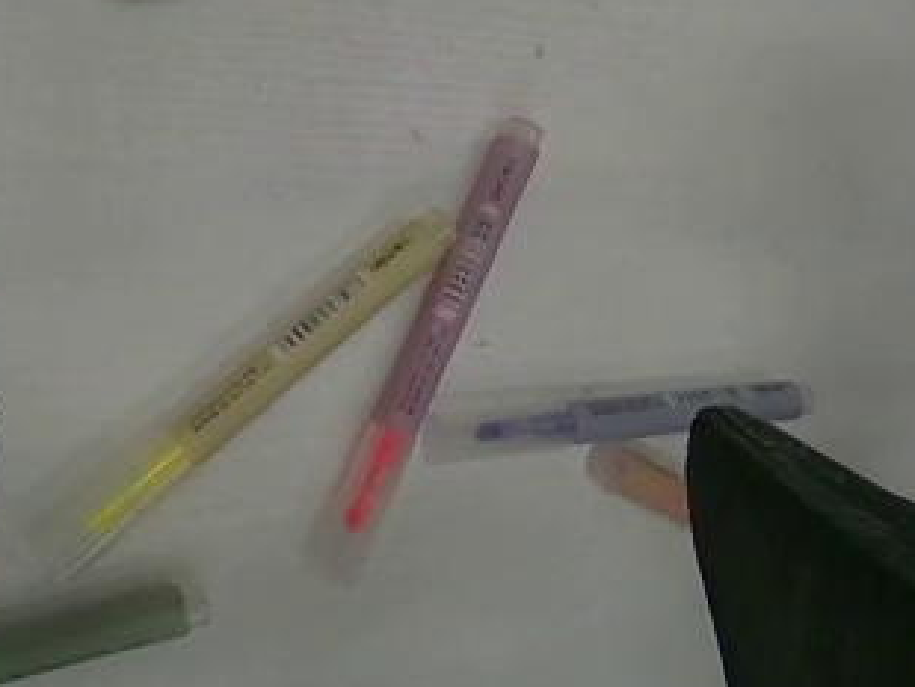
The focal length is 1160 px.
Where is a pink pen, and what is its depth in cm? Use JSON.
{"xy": [389, 436], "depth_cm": 27.5}
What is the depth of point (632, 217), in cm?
30.2
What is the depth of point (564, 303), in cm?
29.7
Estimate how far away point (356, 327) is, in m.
0.269
